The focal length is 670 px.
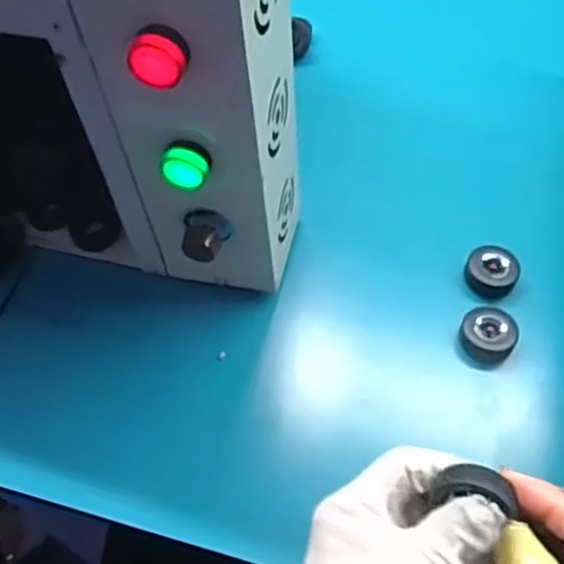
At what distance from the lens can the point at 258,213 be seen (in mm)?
419

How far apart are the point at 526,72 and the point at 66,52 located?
559mm

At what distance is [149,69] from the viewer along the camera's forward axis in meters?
0.322

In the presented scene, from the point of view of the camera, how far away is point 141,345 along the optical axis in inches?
20.74

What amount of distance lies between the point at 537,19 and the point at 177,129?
0.529m

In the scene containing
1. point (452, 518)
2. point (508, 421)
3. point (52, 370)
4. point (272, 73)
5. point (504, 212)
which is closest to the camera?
point (452, 518)

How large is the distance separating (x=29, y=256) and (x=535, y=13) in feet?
1.926

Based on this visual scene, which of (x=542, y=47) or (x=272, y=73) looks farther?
(x=542, y=47)

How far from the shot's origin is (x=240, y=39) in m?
0.311

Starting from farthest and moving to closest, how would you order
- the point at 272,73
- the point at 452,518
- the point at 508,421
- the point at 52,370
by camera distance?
the point at 52,370 > the point at 508,421 > the point at 272,73 > the point at 452,518

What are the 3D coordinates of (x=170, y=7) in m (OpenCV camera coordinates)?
(-0.052, -0.126, 0.302)

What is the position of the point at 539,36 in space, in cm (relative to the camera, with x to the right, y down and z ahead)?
(27.7, -26.6, 73.7)

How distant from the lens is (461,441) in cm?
44.6

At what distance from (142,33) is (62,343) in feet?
0.894

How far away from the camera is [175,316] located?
0.532 metres

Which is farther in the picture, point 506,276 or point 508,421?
point 506,276

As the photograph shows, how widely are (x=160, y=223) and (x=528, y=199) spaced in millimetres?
446

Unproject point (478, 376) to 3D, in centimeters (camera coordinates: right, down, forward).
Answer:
(13.8, 6.6, 48.8)

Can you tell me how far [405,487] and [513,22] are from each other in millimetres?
586

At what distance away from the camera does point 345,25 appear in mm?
713

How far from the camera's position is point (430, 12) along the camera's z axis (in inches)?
28.96

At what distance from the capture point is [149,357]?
1.728ft

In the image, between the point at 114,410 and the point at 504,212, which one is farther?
the point at 504,212
